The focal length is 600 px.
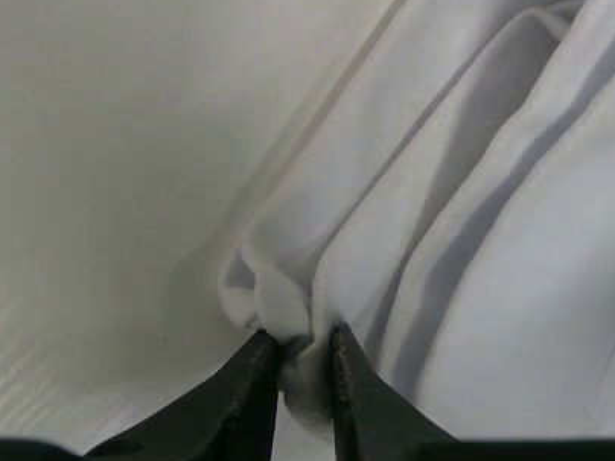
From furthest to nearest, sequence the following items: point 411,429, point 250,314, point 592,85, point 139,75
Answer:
point 592,85 > point 250,314 > point 139,75 > point 411,429

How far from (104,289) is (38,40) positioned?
5.2cm

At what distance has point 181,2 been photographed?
122mm

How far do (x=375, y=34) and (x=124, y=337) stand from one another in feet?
0.296

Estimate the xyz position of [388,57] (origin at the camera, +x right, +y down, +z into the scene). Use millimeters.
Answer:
(19, -41, 143)

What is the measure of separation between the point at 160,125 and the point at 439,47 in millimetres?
71

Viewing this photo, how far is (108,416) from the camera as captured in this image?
0.140 meters

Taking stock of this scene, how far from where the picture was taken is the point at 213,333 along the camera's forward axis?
5.69 inches

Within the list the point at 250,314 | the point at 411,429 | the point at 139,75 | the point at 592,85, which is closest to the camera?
the point at 411,429

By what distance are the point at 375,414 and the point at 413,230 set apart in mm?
79

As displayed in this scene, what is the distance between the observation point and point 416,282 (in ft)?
0.532

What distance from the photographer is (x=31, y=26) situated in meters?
0.114

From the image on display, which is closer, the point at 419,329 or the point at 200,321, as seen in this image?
the point at 200,321

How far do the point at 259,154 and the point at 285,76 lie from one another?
0.018 m

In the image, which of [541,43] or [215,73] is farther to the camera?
[541,43]

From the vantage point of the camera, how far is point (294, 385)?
0.147 metres

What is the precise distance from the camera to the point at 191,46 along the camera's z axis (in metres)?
0.125

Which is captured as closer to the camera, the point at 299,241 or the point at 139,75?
the point at 139,75

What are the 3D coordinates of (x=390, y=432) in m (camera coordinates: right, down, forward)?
(0.011, 0.027, 0.078)

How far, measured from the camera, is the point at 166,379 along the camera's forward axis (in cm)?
14.3

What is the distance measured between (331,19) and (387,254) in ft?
0.196

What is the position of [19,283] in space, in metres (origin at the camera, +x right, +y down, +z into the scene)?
(-0.060, 0.011, 0.125)

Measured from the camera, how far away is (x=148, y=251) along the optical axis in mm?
133
